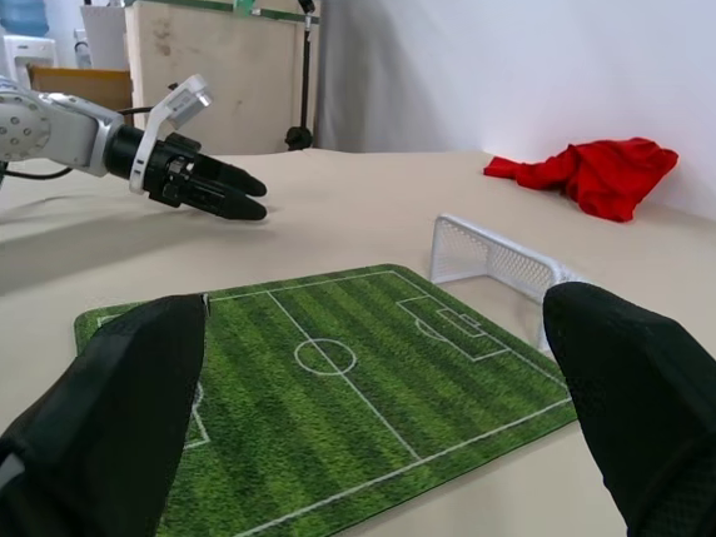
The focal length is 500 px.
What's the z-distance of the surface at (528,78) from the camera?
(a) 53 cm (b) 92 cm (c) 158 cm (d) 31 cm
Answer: b
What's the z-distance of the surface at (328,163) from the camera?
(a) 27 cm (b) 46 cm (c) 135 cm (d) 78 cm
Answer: d
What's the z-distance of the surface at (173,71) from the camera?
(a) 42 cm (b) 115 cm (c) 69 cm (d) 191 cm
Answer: b
